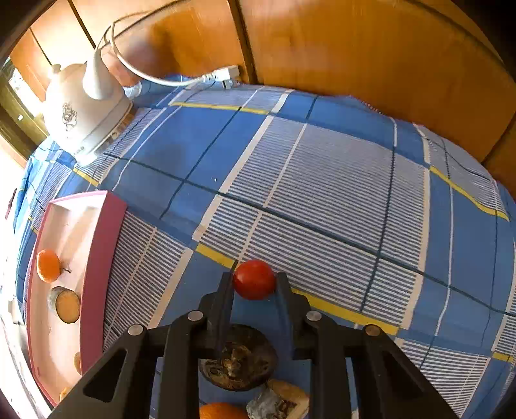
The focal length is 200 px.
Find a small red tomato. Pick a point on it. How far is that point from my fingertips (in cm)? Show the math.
Where the fingertips would meet: pixel (255, 279), depth ≈ 12.9 cm
Small red tomato: pixel (253, 278), depth ≈ 11.2 cm
Ahead = object depth - fingertip depth = 11.2 - 12.9 = -1.7 cm
Right of the fingertips ≈ -0.1 cm
Down from the fingertips ≈ -0.6 cm
Distance = sqrt(ahead^2 + right^2 + down^2) = sqrt((-1.7)^2 + (-0.1)^2 + (-0.6)^2) = 1.8 cm
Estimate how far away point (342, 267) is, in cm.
12.4
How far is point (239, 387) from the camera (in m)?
0.089
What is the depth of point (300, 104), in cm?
19.0
